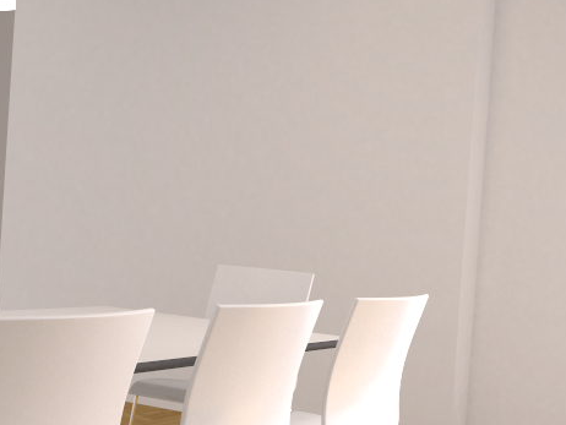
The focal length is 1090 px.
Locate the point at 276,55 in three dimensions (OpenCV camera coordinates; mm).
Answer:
(-34, -855, 5970)

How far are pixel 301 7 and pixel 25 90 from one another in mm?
2088

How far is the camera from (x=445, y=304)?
17.6 ft

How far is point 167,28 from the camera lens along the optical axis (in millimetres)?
6398

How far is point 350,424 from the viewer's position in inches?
127

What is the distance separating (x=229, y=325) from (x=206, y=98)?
3.76m

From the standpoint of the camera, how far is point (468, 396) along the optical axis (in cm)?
545

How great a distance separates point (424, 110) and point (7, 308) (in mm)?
3121

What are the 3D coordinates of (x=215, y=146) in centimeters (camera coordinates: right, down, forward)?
(-38, -37, 617)

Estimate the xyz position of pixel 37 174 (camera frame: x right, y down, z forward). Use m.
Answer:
(-1.53, -0.24, 6.92)

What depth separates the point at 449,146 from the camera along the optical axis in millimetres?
5376

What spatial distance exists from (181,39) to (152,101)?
1.31 ft

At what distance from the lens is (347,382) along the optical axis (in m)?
3.20

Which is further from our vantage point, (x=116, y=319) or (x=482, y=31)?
(x=482, y=31)

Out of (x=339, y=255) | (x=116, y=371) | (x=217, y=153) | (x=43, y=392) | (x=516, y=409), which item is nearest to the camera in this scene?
(x=43, y=392)

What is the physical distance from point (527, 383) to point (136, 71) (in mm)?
2933

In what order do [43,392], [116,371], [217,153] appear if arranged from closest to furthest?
[43,392] < [116,371] < [217,153]

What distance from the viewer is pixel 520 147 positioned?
5.36 m

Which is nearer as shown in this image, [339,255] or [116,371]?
[116,371]

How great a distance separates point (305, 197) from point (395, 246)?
0.60 m

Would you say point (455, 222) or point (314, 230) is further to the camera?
point (314, 230)

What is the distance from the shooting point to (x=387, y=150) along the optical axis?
219 inches

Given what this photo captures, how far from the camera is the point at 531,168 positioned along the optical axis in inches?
210
